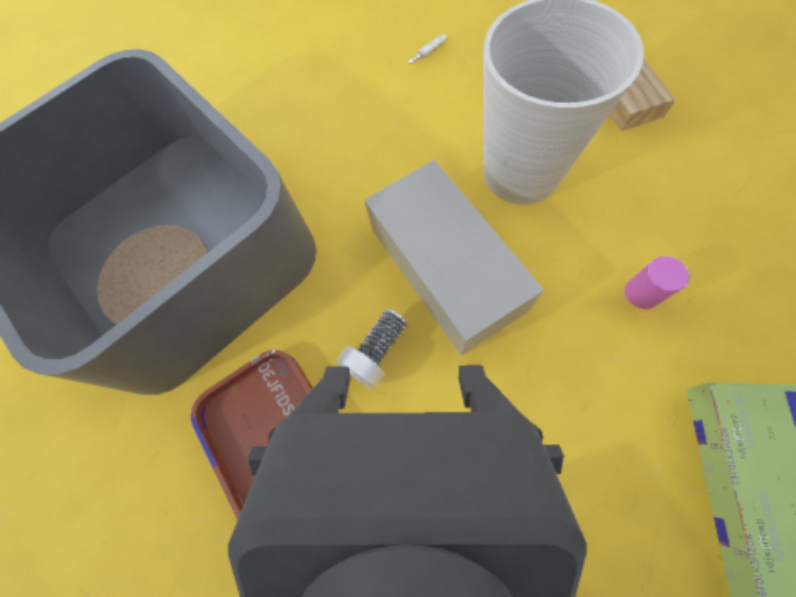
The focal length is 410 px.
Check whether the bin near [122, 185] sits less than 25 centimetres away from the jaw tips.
Nope.
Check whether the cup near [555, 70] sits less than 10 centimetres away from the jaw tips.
Nope.
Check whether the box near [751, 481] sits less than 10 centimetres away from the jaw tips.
Nope.
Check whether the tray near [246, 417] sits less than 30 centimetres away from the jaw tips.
Yep.
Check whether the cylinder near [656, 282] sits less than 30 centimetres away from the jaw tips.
Yep.
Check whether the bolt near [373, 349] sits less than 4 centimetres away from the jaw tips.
Nope.
